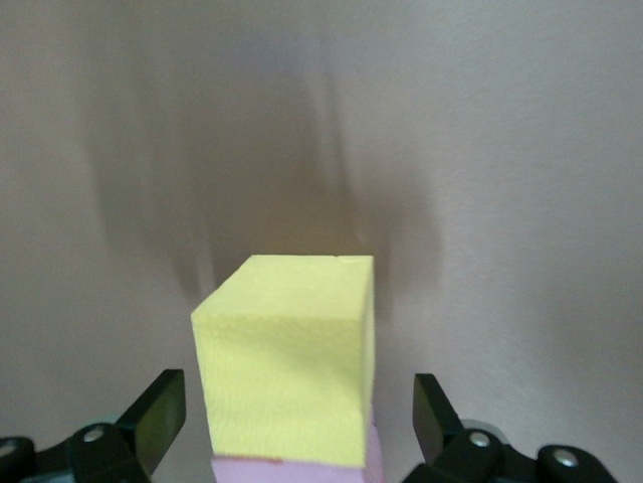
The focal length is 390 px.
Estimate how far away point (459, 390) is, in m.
0.192
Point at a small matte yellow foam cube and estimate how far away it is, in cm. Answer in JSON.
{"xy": [284, 337], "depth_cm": 12.3}
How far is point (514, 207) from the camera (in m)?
0.165
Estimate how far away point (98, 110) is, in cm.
18.3
